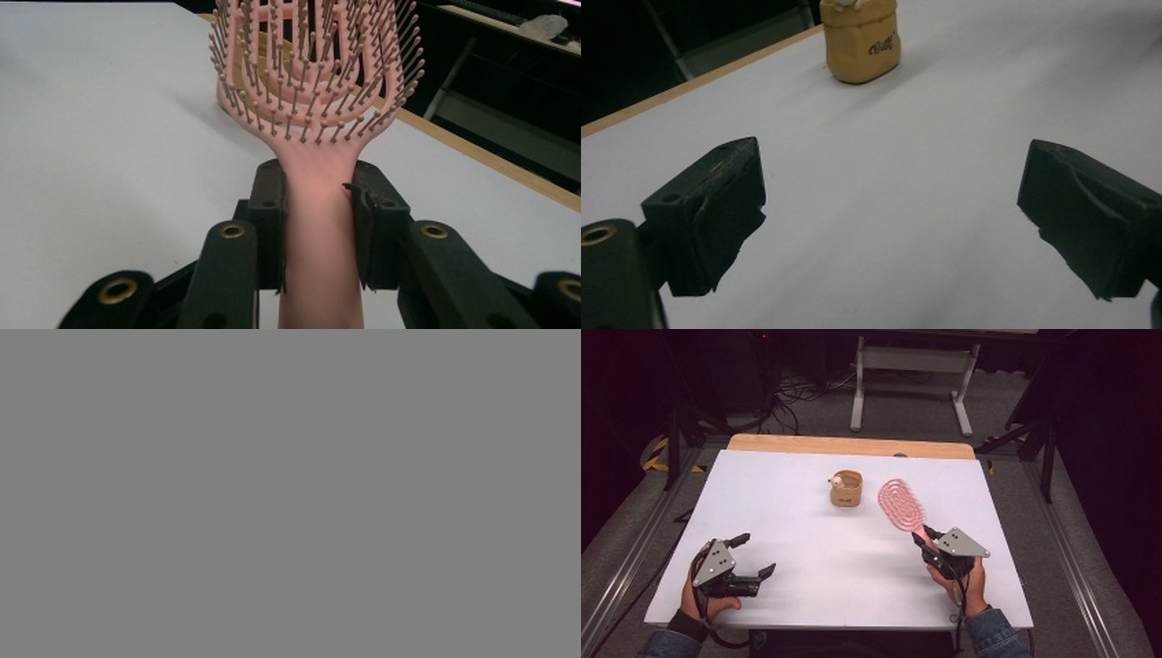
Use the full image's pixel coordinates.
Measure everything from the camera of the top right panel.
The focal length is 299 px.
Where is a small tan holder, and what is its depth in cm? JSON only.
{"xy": [859, 41], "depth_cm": 28.9}
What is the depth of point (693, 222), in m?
0.07
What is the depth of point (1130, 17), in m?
0.34
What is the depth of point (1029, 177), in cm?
9.1
